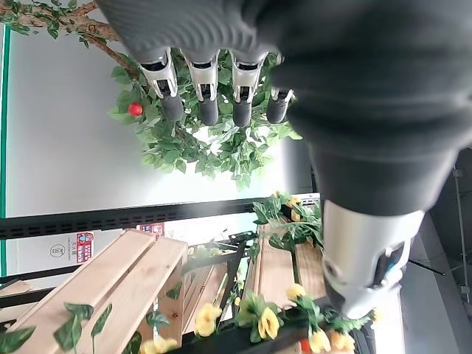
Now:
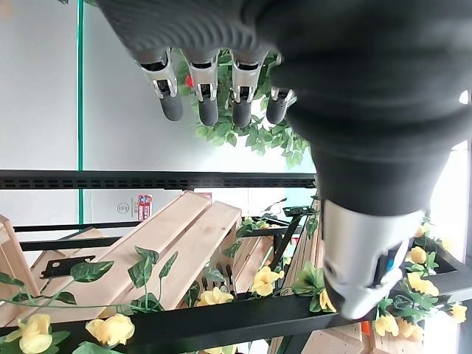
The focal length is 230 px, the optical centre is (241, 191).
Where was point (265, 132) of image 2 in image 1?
[214, 157]
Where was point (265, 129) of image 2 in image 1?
[213, 154]
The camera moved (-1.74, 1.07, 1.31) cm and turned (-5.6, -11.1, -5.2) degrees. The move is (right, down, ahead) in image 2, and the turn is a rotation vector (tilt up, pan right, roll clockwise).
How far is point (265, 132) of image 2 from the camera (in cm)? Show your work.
Match in image 1: (214, 157)
Lens distortion: small
With the camera's turn undone = (214, 157) rotated by (5.6, 11.1, 5.2) degrees = (263, 133)
Disparity in x = 263 - 265 = -2 px, too small to triangulate
Depth ≈ 91.7 cm
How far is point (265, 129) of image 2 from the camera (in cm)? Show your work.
Match in image 1: (213, 154)
Lens distortion: small
With the camera's turn undone = (213, 154) rotated by (5.6, 11.1, 5.2) degrees = (262, 130)
Disparity in x = 262 - 265 = -3 px, too small to triangulate
Depth ≈ 92.3 cm
